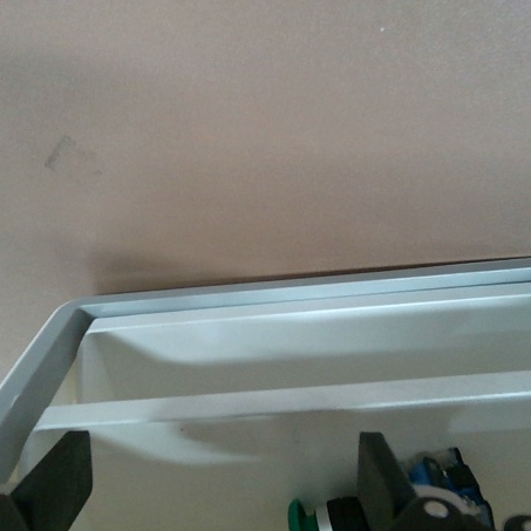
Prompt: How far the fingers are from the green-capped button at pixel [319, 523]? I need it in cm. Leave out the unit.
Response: 6.0

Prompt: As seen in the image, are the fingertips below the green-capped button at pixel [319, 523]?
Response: no

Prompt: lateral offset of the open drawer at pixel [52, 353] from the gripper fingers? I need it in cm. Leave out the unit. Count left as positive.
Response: 8.3

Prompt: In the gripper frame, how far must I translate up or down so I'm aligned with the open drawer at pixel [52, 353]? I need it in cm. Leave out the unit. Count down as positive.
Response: -2.7

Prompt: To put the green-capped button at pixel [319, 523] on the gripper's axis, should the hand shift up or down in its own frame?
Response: down

